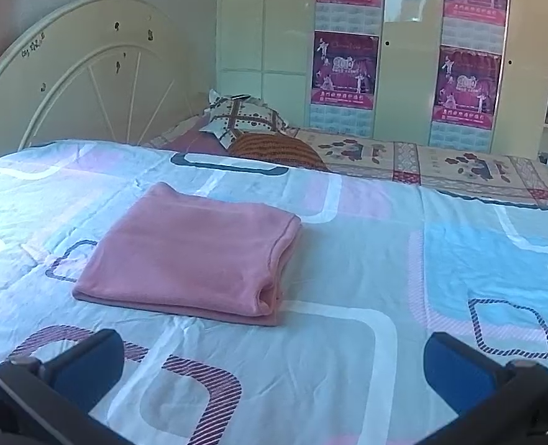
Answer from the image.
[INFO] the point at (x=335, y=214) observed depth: 0.74 m
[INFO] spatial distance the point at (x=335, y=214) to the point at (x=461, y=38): 2.13 m
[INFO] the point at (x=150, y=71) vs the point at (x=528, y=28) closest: the point at (x=150, y=71)
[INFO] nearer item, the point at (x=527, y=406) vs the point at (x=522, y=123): the point at (x=527, y=406)
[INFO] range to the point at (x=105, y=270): 0.56 m
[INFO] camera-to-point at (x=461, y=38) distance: 2.34 m
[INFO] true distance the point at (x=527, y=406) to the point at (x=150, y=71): 1.98 m
